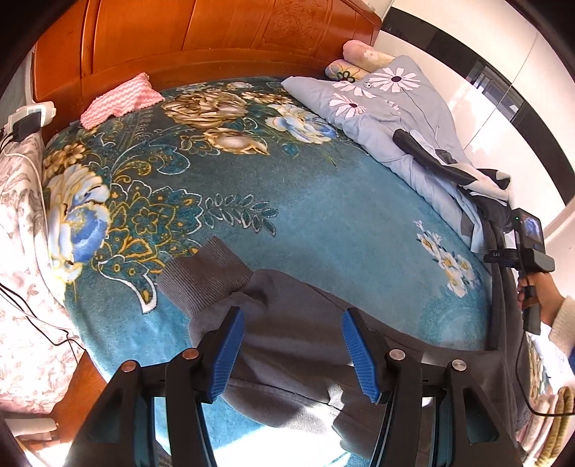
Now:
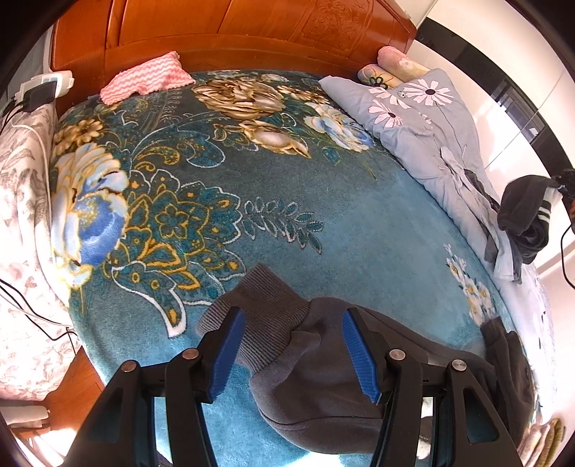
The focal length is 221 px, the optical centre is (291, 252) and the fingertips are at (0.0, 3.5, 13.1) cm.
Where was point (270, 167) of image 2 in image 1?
[230, 167]
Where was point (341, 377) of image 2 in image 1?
[291, 350]
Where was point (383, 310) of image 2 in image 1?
[341, 282]
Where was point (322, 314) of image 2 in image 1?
[264, 283]
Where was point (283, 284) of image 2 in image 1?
[233, 255]
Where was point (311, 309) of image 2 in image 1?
[253, 277]
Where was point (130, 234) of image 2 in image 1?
[112, 234]
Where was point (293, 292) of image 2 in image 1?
[240, 262]
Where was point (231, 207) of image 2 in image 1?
[194, 204]
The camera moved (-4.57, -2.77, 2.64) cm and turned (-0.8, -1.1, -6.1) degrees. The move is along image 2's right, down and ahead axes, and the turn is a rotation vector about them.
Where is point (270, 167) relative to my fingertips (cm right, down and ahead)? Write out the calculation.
Match in image 1: (230, 167)
Lens distortion: too large to triangulate
Depth by eye ≈ 29.4 cm
Right of the camera ≈ -2.9 cm
Down from the camera ≈ -12.0 cm
From the fingertips = (right, down, depth) − fingertips = (-2.9, -12.0, 29.4) − (0.0, 3.5, 13.1) = (-2.9, -15.5, 16.3) cm
Is that point where the fingertips would close? no
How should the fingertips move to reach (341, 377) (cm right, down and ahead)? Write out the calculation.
Match in image 1: (291, 350)
Lens distortion: too large to triangulate
Depth by eye ≈ 15.6 cm
Right of the camera ≈ 4.1 cm
Down from the camera ≈ 10.2 cm
From the fingertips = (right, down, depth) − fingertips = (4.1, 10.2, 15.6) − (0.0, 3.5, 13.1) = (4.1, 6.7, 2.5) cm
Is that point where the fingertips would close? no
